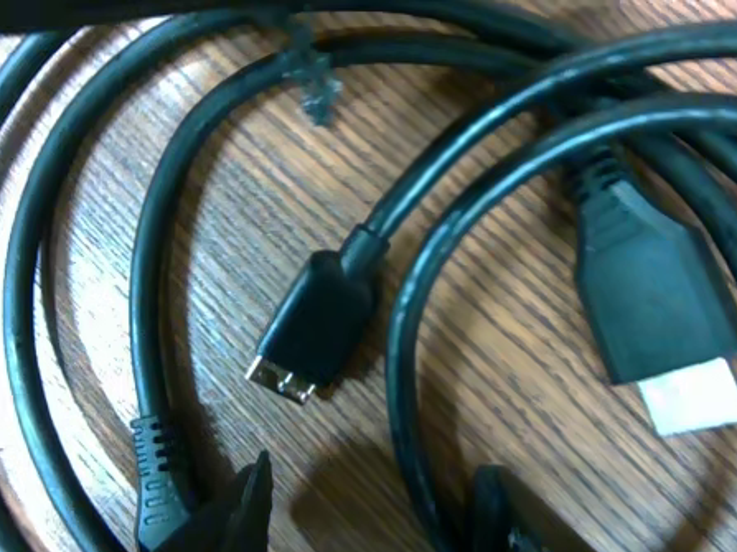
<question>From the camera's perspective, does the hand sit right or left of the wide flat plug @ 663,315?
a. left b. right</question>
<answer>a</answer>
<question>which way does the small silver-tipped plug @ 305,336 need to move to get to the wide flat plug @ 663,315? left or right?
a. right b. left</question>
<answer>a</answer>
